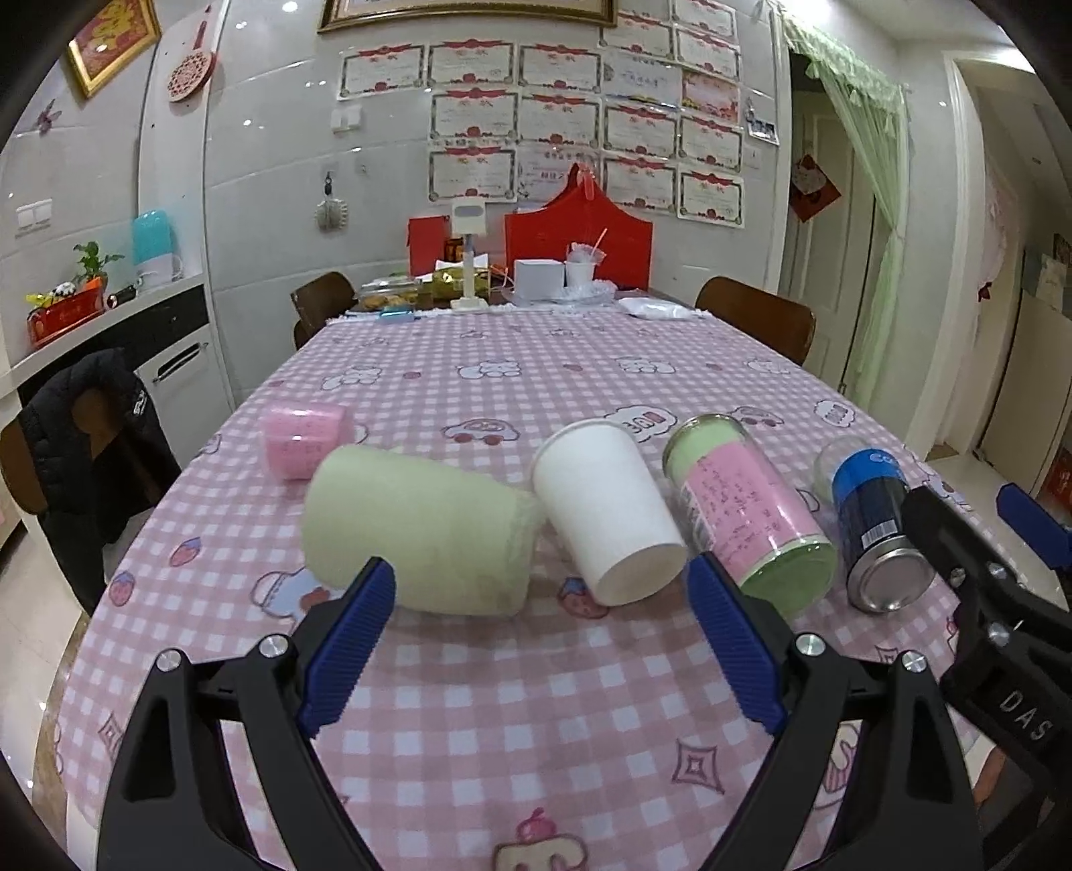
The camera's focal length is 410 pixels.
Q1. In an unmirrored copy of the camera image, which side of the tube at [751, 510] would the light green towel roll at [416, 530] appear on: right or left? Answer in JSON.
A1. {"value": "left"}

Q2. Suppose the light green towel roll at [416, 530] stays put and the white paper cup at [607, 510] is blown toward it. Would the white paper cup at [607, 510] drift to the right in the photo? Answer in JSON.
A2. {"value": "no"}

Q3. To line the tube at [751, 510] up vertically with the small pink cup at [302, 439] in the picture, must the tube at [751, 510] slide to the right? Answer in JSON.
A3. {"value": "no"}

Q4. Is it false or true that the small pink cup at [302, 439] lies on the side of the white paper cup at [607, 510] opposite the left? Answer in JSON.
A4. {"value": "false"}

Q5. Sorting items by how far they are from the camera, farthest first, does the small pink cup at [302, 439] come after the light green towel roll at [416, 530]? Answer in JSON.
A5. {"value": "no"}

